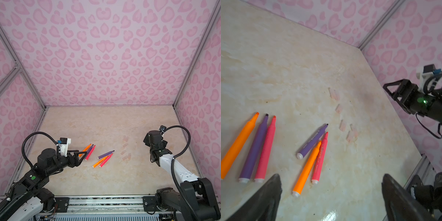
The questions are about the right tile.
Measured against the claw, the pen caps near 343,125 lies right.
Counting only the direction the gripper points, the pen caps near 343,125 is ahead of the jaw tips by 27.2cm.
